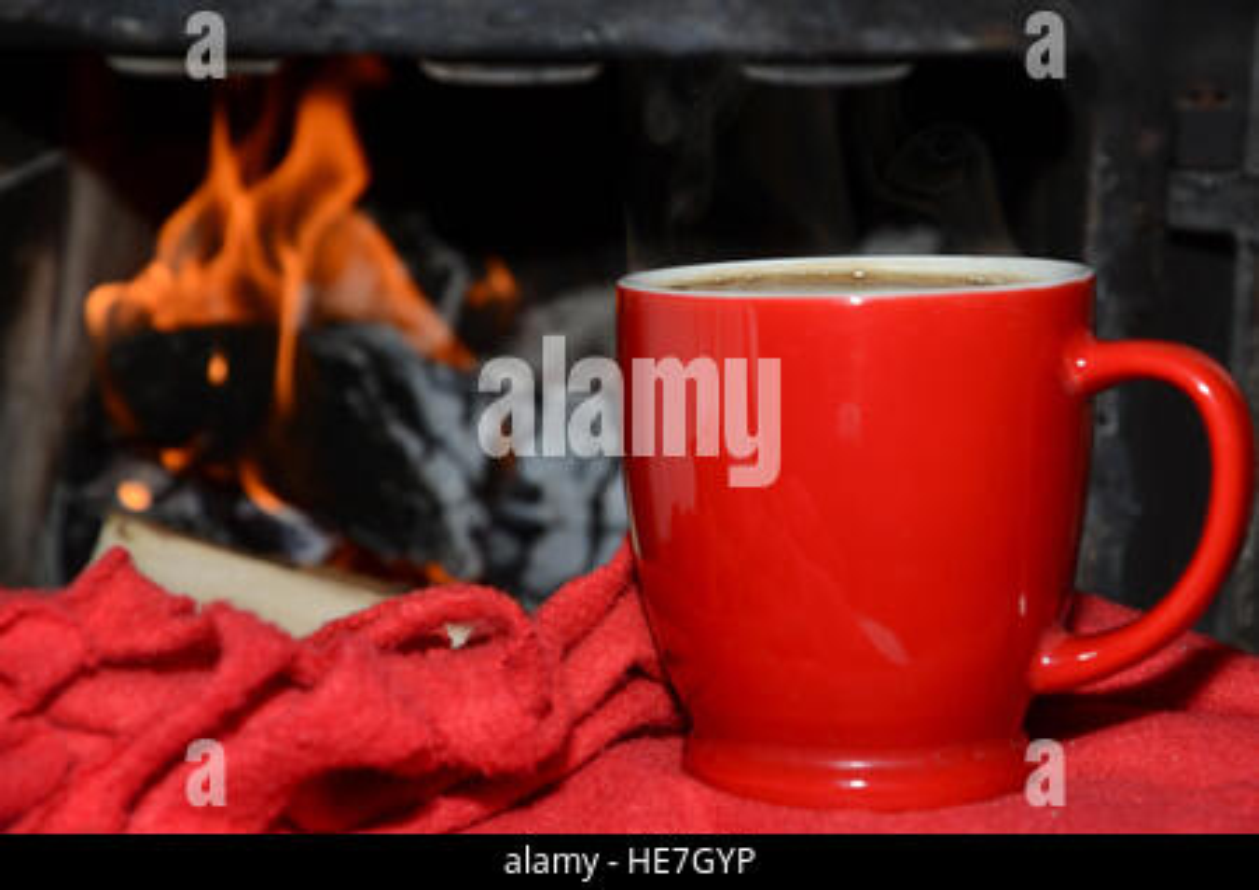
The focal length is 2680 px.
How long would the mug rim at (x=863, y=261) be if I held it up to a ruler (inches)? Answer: Approx. 3.5 in.
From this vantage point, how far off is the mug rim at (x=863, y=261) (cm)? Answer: Approx. 52.5 cm.
